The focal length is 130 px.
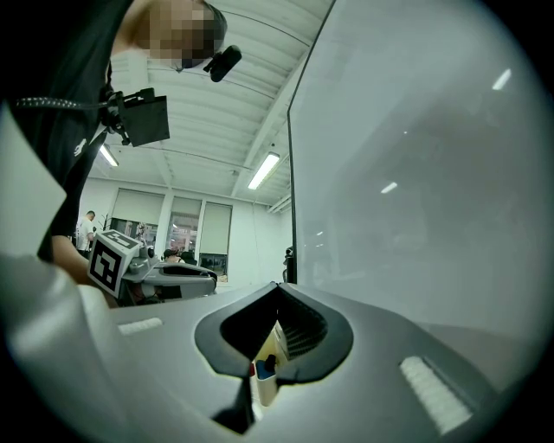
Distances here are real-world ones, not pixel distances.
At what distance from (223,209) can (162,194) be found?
6.065 ft

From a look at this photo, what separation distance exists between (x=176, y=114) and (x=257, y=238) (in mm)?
3502

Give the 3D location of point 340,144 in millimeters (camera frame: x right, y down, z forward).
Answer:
(93, -113, 169)

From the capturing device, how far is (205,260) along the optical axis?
3.193m

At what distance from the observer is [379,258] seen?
10.7 cm

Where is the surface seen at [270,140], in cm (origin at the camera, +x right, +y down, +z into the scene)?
(-13.0, -130.1, 196.0)

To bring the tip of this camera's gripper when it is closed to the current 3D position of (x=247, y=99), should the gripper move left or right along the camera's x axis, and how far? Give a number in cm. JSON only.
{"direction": "left", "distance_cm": 38.7}

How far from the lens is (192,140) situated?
1.814m

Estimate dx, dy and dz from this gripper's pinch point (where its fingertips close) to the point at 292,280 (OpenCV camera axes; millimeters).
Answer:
(41, 100, 201)

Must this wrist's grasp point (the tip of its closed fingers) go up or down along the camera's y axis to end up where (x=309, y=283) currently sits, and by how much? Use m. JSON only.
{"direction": "down", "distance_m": 0.072}

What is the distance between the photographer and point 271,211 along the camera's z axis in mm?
4158

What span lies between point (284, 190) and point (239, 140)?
1.880 metres

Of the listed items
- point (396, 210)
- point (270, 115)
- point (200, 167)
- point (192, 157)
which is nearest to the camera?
point (396, 210)

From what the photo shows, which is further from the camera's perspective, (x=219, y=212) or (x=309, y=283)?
(x=219, y=212)

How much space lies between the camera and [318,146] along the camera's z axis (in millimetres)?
234

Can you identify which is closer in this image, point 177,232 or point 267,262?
point 177,232

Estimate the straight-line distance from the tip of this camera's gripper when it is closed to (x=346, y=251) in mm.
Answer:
106

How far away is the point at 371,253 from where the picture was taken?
11.6 cm

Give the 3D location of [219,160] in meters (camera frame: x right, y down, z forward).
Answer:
(-1.142, -1.144, 2.282)

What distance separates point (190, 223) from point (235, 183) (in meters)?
1.716

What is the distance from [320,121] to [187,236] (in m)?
3.896

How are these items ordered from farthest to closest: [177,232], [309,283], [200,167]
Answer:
1. [177,232]
2. [200,167]
3. [309,283]

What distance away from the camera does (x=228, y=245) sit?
11.671ft

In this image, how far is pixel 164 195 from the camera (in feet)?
9.623

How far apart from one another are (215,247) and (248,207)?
1587 millimetres

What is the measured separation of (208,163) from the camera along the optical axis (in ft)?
7.960

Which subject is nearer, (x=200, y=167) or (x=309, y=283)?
(x=309, y=283)
